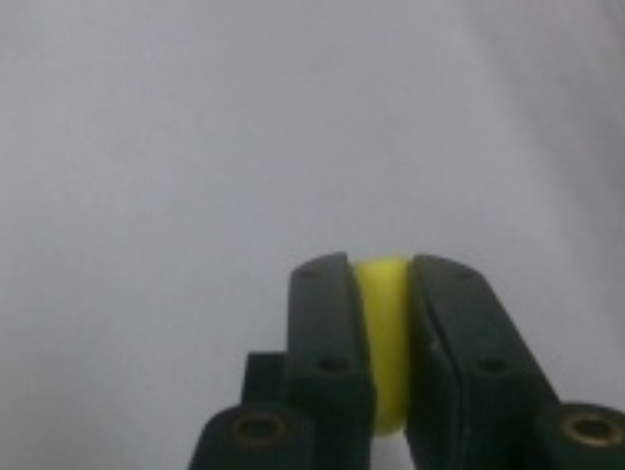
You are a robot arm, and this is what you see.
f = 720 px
Input: the depth at the point at (147, 256) (millimeters)?
Output: 164
Input: So which is further, the point at (28, 276) or the point at (193, 8)?
Output: point at (193, 8)
Input: Does the gap between the lens and the point at (77, 110) exceed 80 mm? True or false?
Output: True.
Input: Distance of the point at (358, 71) relative to the point at (61, 455) (millimeters)?
Output: 112
Input: what's the real distance the point at (28, 276) to the point at (193, 8)
(Unit: millimeters)
Output: 83
Input: distance the point at (77, 110) and the point at (34, 47)
(Unit: millimeters)
Output: 26
Input: Please compare the point at (61, 455) and the point at (34, 47) and say which is nearer to the camera.
Output: point at (61, 455)
